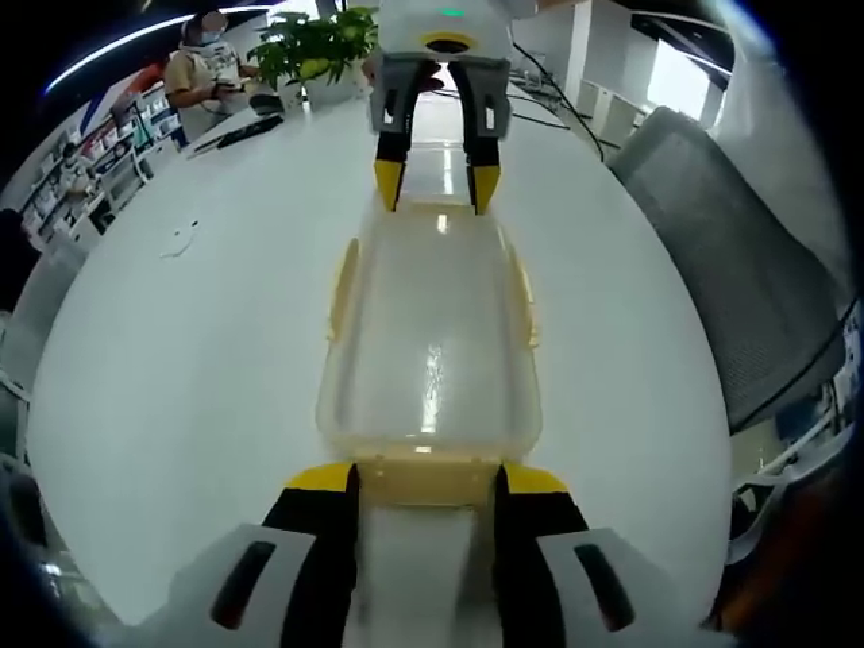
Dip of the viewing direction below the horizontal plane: 58 deg
